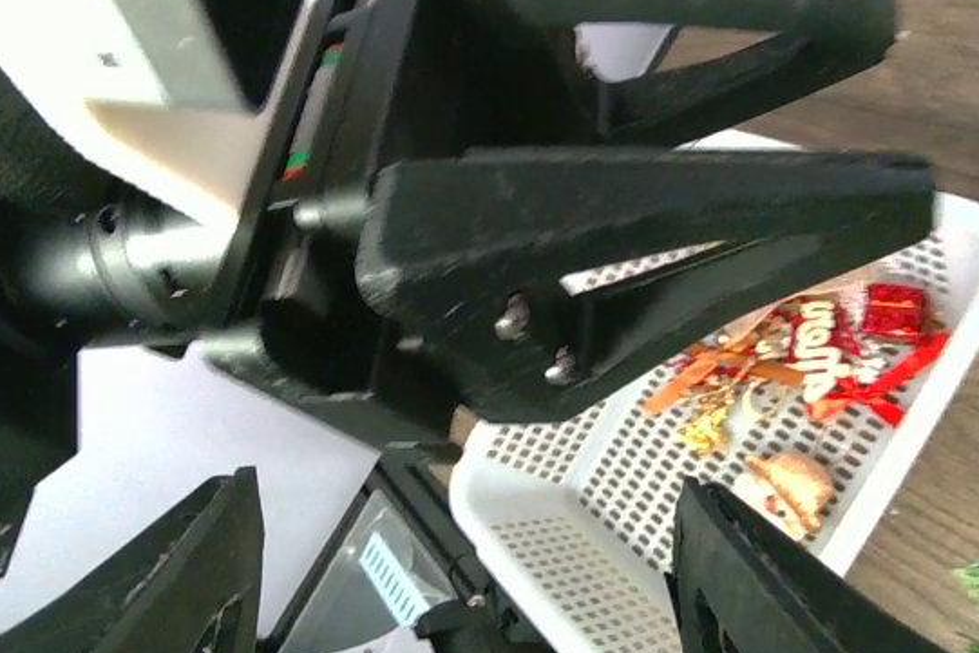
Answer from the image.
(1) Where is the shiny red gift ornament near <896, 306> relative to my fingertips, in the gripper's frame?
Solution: You'd move 25.3 cm right, 13.6 cm down and 32.1 cm forward.
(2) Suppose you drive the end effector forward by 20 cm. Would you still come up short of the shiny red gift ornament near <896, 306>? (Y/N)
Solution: Y
